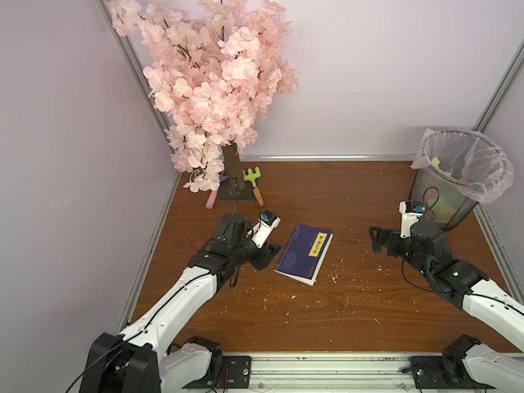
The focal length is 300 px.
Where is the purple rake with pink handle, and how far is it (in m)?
(210, 202), 1.075 m
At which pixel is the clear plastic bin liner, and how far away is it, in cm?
(475, 165), 93.6 cm
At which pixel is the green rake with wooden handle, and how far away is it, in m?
(251, 175), 1.160 m
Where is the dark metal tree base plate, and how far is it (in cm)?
(229, 190), 113.1 cm
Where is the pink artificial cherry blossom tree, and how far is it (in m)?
(220, 70), 0.631 m
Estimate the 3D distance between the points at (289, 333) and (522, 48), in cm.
107.1
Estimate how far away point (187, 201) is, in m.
1.113
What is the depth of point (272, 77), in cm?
78.4
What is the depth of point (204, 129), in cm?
65.0
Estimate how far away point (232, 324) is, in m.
0.833
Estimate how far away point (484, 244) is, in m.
0.981
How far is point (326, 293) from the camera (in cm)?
87.9
